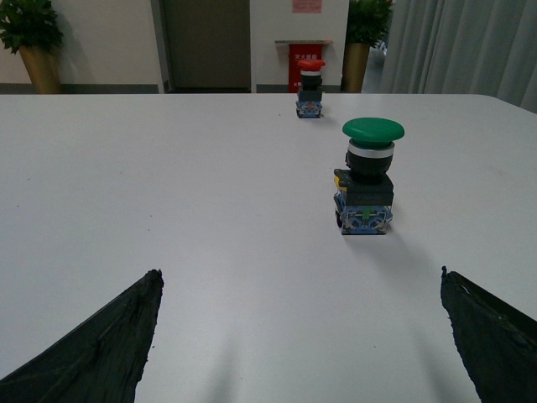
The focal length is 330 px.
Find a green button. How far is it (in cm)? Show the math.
Pixel: (370, 132)
Endpoints: (344, 132), (404, 132)
Size in the image = 404 − 344 = 60 px
Actual size ≈ 3.6 cm
Distance = focal length × actual size ÷ size in the image = 330 × 3.6 ÷ 60 = 19.8 cm
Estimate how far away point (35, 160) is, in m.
0.367
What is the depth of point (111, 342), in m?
0.073
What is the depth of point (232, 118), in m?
0.488
